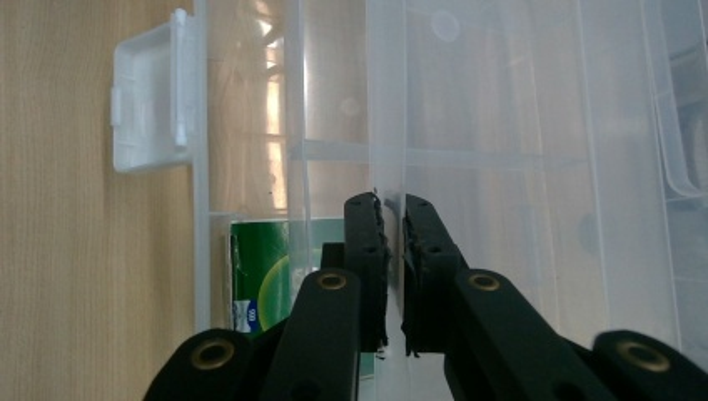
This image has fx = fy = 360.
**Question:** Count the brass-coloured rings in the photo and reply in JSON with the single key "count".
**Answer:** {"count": 4}

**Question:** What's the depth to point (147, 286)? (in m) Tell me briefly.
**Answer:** 0.226m.

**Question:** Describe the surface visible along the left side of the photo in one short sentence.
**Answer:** It is a light brown surface with a wood-grain look.

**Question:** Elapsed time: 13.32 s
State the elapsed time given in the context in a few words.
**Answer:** 13.32 s

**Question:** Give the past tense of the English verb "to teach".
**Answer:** Taught

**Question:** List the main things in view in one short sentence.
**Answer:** A clear plastic container with a latch, a green packet and a black gripper are in view.

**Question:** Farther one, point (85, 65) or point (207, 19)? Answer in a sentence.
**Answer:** That's point (207, 19).

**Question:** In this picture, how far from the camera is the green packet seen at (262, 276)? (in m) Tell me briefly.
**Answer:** Maybe 0.175m.

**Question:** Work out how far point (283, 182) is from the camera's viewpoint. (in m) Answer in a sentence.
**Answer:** The depth is 0.268m.

